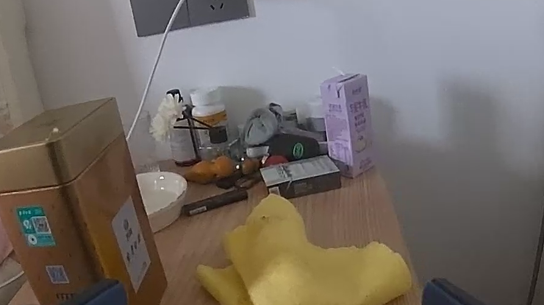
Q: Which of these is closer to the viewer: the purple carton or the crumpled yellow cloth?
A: the crumpled yellow cloth
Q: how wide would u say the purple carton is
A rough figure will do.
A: 6 cm
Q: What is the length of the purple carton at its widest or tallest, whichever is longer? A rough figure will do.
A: 13 cm
